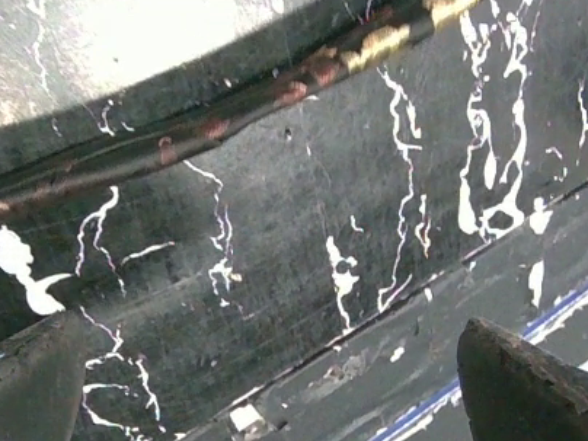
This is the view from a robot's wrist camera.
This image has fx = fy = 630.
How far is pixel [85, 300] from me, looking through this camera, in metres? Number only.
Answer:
0.179
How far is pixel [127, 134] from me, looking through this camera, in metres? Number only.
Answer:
0.170
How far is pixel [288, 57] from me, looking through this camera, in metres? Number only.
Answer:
0.190
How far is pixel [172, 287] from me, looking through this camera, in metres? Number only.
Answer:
0.194
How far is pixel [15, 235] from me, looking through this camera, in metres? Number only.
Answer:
0.162
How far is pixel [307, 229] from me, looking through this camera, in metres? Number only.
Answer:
0.216
